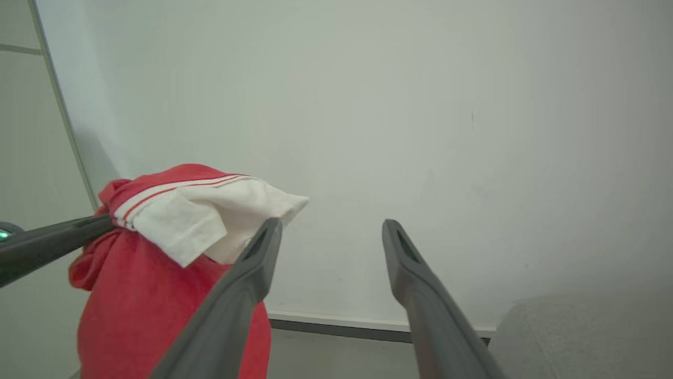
Depth-wise, of the point at x=91, y=317 and the point at x=157, y=71, the nearer is the point at x=91, y=317.
From the lens, the point at x=106, y=248 is about 17 centimeters away.
The estimated depth of the point at x=111, y=135 from the camera is 79 centimeters.
distance from the point at x=111, y=135 to the point at x=61, y=202 is roughly 26 centimeters
A string stretched from the point at x=91, y=317 to the point at x=197, y=137 would measure 66 centimeters.
The distance between the lens and the point at x=197, y=137 is 71 centimeters.
